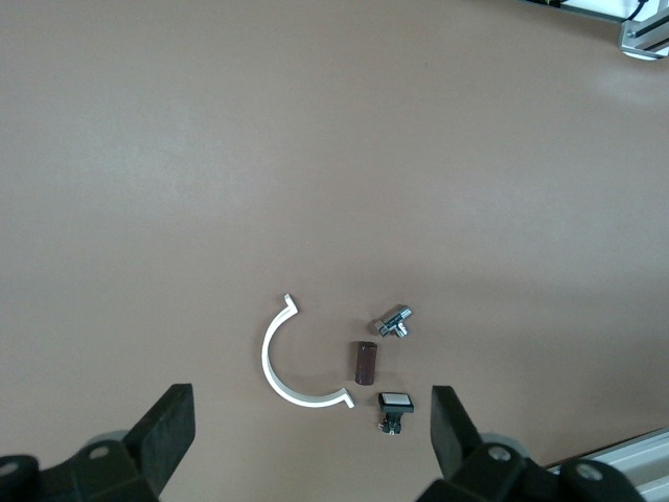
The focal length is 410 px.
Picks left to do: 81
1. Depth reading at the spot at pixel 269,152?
Approx. 59.3 centimeters.
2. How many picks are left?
81 picks
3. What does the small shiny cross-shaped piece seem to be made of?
Shiny metal
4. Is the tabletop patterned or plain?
Plain, no pattern
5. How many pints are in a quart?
There are 2 pints in a quart.
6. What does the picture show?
A white curved piece, a dark brown cylinder, a shiny metallic fitting and a black part with a pale top lie on a plain beige surface, with black gripper fingers at the bottom edge.
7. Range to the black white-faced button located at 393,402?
Approx. 62.8 centimeters.
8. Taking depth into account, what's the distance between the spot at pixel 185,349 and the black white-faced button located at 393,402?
Approx. 32.8 centimeters.
